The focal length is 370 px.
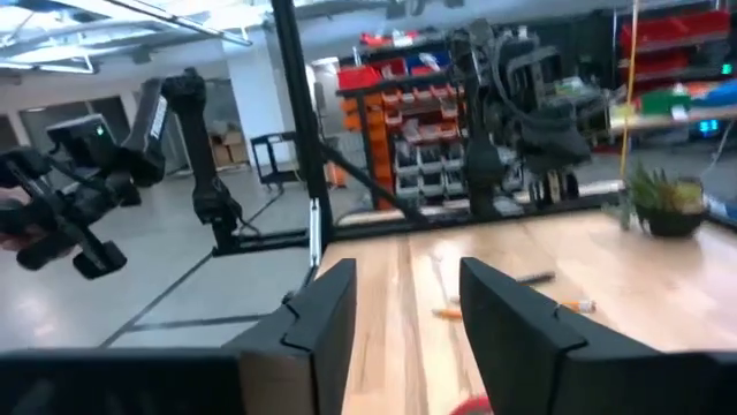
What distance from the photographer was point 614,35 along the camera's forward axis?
4.167 metres

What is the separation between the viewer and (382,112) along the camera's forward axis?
2.562 metres

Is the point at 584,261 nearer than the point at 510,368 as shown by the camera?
No

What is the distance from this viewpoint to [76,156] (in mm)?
535

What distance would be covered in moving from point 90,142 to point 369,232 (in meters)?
0.530

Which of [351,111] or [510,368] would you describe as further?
[351,111]

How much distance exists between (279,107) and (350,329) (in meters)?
5.494

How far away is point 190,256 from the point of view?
10.867ft

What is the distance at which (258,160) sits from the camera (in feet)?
17.533

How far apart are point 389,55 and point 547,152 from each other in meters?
4.105

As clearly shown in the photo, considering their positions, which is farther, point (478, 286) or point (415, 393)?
point (415, 393)

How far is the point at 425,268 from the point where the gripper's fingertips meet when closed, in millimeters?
577

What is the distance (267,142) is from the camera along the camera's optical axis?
5227mm

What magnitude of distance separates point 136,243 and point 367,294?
412.0 centimetres

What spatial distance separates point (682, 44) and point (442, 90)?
3377mm

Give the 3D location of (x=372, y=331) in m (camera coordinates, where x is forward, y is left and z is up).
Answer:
(0.517, -0.003, -0.169)

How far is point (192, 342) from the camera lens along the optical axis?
2.021 metres

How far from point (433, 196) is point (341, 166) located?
166.7 centimetres

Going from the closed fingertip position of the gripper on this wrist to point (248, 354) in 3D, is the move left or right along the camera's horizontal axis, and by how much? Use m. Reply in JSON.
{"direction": "left", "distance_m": 0.022}

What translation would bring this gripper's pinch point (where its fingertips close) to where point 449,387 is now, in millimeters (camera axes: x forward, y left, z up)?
(288, -75, -172)

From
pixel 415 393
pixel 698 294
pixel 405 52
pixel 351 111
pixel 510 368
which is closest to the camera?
pixel 510 368

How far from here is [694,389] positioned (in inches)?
1.45

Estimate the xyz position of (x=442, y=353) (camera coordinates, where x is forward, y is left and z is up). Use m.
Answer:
(0.451, -0.088, -0.174)

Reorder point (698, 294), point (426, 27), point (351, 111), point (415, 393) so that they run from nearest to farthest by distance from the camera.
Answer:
point (415, 393), point (698, 294), point (351, 111), point (426, 27)

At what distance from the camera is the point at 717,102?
216.1 cm

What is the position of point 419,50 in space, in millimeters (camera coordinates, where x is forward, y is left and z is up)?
(4139, -554, 1774)

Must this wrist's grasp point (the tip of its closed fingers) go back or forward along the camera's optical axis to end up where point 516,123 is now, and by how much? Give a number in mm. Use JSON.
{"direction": "forward", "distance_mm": 325}
